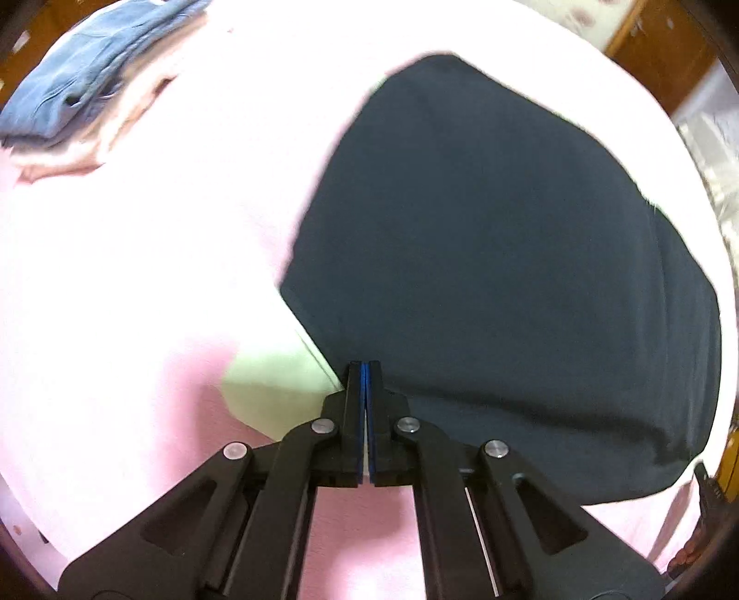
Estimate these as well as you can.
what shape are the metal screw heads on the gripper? they're round.
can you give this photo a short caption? gripper over dark fabric on a pink surface
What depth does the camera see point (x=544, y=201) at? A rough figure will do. That's 158 millimeters.
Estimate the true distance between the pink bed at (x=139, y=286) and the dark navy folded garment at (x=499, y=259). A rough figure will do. Around 217 millimeters, point to point.
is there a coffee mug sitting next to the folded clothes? no, there's no coffee mug there.
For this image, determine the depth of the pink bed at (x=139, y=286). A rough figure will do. Somewhere near 134 millimeters.
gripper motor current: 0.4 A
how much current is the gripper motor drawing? 0.4 A
